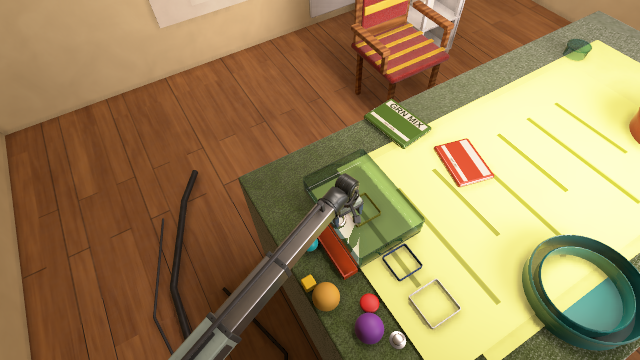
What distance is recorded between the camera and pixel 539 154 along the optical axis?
5.559 feet

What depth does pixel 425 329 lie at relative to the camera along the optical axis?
1268mm

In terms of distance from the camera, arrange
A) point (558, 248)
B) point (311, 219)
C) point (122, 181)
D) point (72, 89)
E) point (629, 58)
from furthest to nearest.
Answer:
point (72, 89) > point (122, 181) > point (629, 58) > point (558, 248) > point (311, 219)

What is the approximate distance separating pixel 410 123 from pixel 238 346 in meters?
1.466

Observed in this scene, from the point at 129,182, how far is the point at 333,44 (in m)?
2.167

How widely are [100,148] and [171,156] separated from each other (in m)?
0.578

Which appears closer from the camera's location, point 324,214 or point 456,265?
point 324,214

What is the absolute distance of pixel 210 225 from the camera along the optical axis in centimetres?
243.7

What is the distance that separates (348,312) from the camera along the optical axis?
4.331 feet

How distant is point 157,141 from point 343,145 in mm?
1765

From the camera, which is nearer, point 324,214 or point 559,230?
point 324,214

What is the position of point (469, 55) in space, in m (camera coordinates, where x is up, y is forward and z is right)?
(1.129, 3.393, 1.356)

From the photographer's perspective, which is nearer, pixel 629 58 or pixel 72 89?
pixel 629 58

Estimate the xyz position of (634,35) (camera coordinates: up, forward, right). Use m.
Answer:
(0.855, 2.212, 1.860)

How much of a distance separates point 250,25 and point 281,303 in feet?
8.226

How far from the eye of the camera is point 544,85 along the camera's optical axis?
6.441 feet

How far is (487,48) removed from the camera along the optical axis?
3.446 metres

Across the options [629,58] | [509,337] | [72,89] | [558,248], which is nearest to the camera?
[509,337]

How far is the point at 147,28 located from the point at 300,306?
251.9 cm

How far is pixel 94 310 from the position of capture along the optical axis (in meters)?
2.134

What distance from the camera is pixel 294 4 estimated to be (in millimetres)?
3496

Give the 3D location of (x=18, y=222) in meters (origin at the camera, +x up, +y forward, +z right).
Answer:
(-0.283, 2.495, -2.010)

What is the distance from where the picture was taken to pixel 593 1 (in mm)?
3405
